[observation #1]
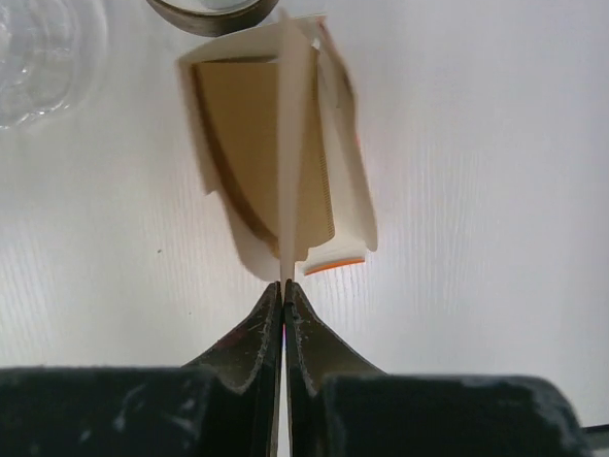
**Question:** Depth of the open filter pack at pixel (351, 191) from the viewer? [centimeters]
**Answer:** 28.3 cm.

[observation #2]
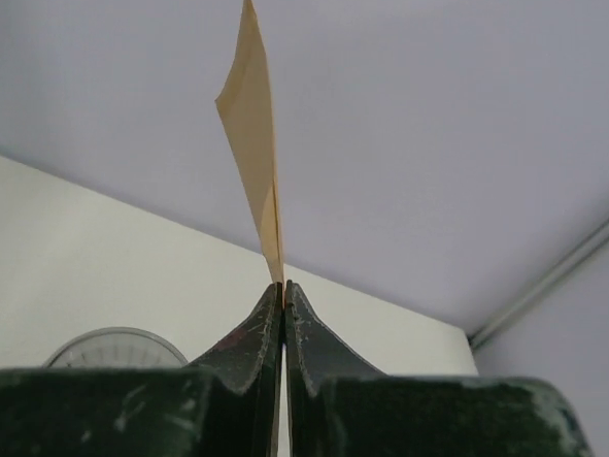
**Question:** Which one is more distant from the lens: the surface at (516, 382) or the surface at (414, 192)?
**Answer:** The surface at (414, 192).

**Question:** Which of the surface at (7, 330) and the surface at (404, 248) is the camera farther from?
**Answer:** The surface at (404, 248).

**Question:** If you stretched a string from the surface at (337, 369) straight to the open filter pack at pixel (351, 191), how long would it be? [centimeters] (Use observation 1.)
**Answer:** 21.7 cm.

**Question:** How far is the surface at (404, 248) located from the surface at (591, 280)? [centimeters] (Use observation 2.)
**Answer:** 31.7 cm.

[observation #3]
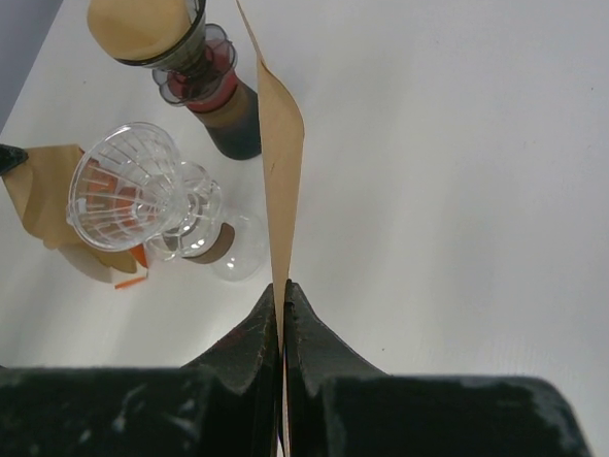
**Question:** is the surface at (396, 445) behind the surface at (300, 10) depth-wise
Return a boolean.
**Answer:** False

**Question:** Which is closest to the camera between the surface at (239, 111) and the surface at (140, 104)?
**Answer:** The surface at (239, 111).

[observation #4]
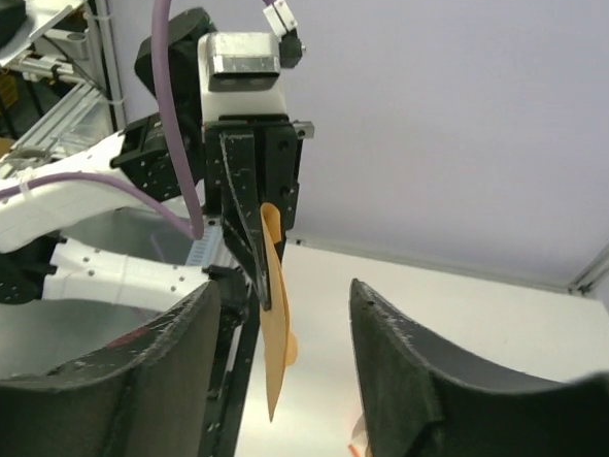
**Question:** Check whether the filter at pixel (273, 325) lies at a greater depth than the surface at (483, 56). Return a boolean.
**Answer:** False

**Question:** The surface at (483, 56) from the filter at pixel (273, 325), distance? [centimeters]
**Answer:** 56.0 cm.

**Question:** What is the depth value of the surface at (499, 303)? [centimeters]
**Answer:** 81.7 cm.

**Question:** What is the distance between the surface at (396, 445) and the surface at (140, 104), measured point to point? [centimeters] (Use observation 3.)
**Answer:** 67.6 cm.

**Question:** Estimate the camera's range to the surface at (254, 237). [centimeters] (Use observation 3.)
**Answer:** 50.2 cm.

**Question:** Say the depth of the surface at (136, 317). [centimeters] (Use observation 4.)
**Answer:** 66.4 cm.

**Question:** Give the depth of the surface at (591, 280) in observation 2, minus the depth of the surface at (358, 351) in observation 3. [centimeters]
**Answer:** 26.1 cm.

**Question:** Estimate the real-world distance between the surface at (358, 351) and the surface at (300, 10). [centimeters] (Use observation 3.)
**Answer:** 47.2 cm.

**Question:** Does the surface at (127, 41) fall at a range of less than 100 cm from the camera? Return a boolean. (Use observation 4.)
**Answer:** True

